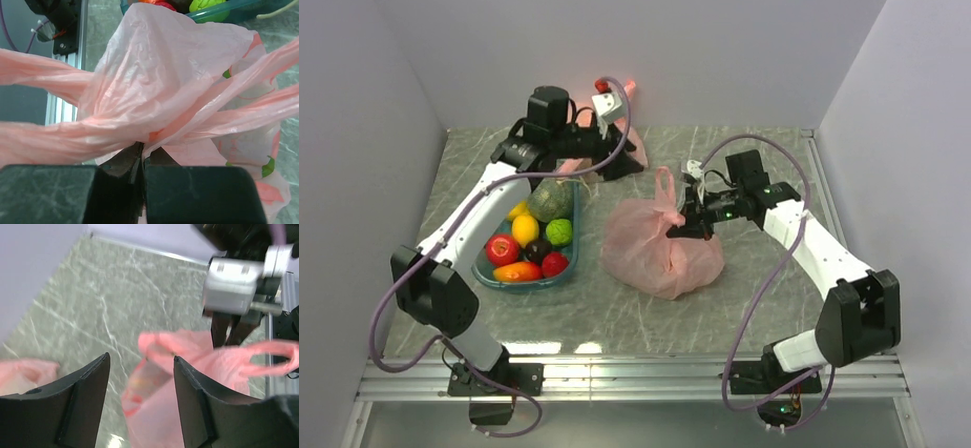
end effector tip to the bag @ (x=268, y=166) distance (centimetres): 14.6
